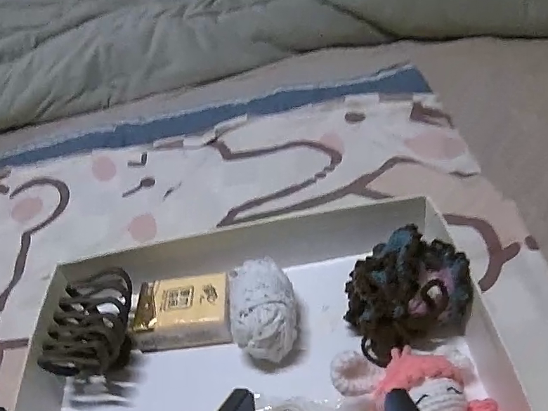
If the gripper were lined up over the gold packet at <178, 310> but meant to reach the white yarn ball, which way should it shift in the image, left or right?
Right.

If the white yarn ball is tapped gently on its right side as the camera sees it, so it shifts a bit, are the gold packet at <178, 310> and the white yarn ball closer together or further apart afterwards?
Closer together.

